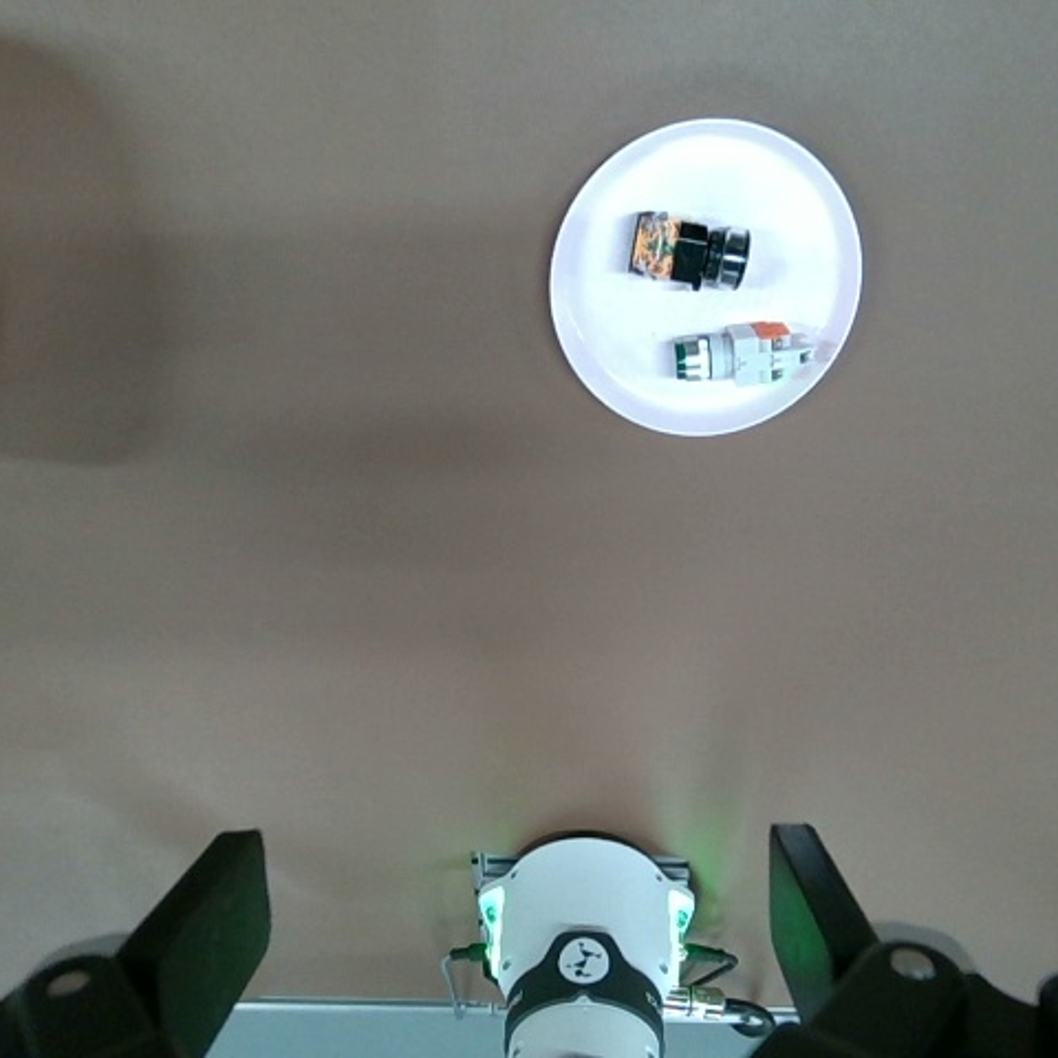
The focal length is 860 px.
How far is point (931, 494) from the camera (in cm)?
57.6
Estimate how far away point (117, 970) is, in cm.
10.5
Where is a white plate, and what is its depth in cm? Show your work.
Position in the image: (717, 170)
Opposite edges: (705, 120), (705, 435)
Size in pixels = 435 − 120 = 315 px
Actual size ≈ 18.3 cm
Depth = focal length × actual size / size in pixels = 860 × 18.3 / 315 = 50.0 cm
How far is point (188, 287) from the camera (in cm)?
52.7
